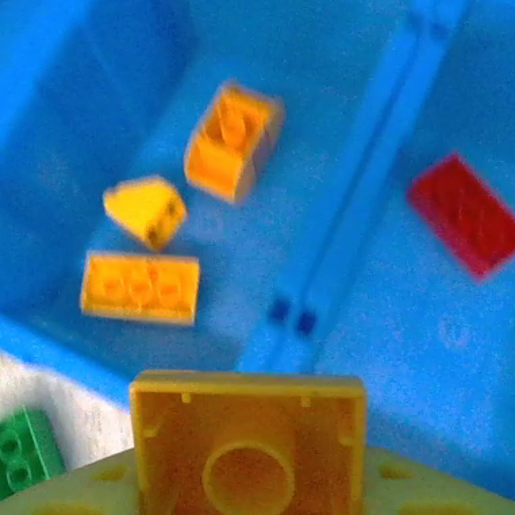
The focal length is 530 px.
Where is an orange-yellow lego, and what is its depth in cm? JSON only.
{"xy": [233, 142], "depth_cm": 29.1}
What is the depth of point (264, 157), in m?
0.312
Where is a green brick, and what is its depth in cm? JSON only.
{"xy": [19, 453], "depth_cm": 27.8}
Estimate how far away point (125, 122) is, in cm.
30.1
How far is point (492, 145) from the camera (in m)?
0.301
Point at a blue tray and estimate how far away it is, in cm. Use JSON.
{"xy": [130, 43], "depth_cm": 27.1}
